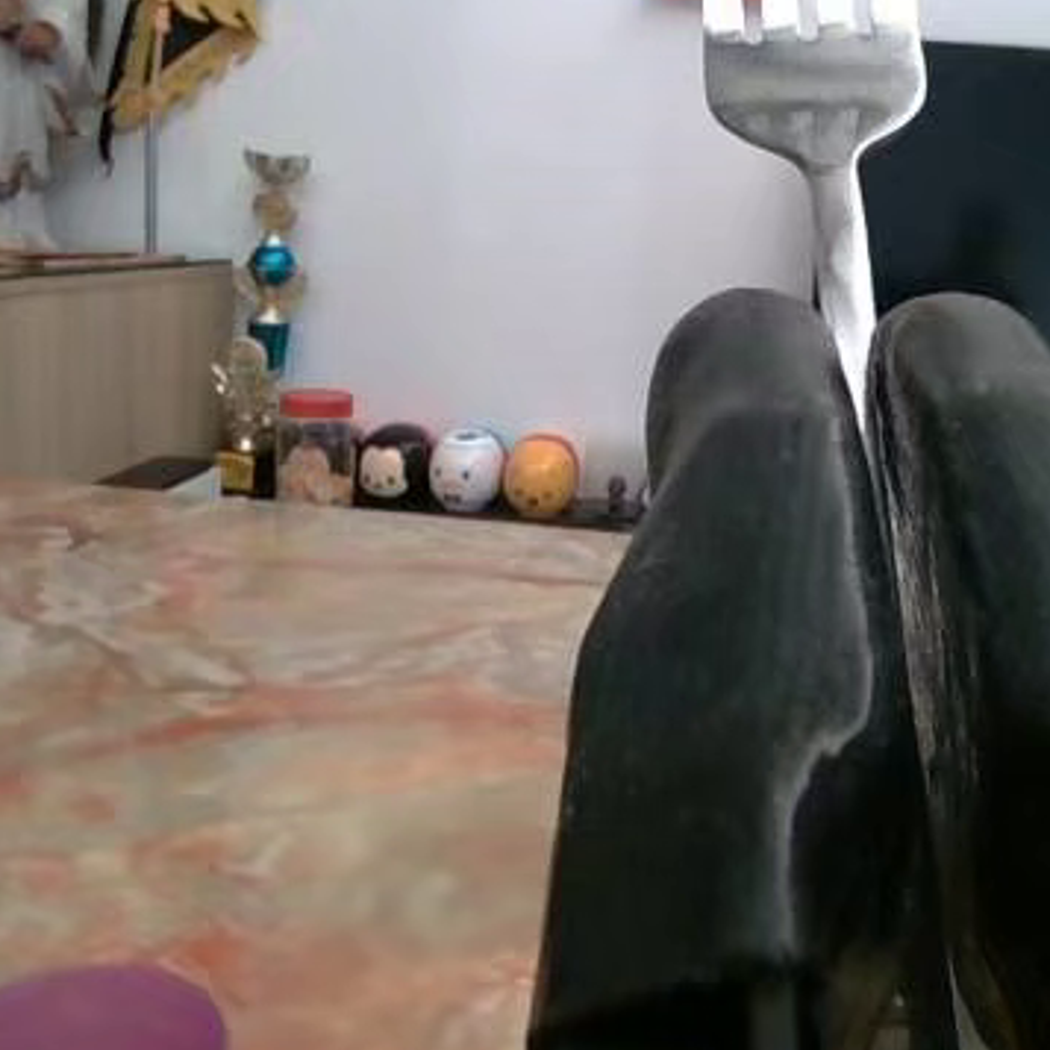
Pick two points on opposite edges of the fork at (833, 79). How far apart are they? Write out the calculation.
Real span ≈ 2.2 cm
Opposite edges: (707, 79), (925, 79)
Span in the image = 925 - 707 = 218 px
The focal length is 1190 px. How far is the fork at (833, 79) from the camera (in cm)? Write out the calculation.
Distance = focal length * real span / span in the image = 1190 * 2.2 / 218 = 12.0 cm
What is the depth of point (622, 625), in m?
0.064
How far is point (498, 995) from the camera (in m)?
0.393
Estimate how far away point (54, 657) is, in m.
0.651
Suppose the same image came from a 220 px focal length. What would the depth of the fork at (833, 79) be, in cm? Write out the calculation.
Distance = focal length * real span / span in the image = 220 * 2.2 / 218 = 2.2 cm
